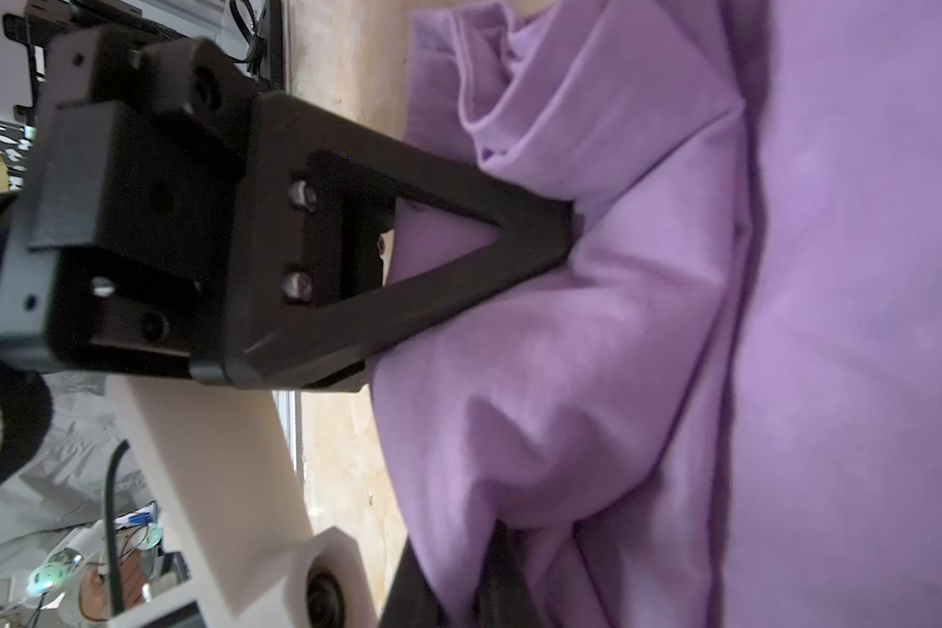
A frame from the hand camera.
Give the horizontal offset in the image from the fingertips to the cloth at pixel x=803, y=567.
A. right 2.4 inches
B. left 2.4 inches
-> A.
What's the distance from my viewpoint to the cloth at pixel x=803, y=567?
A. 1.6 inches
B. 2.7 inches
C. 4.6 inches
D. 0.9 inches
-> B.
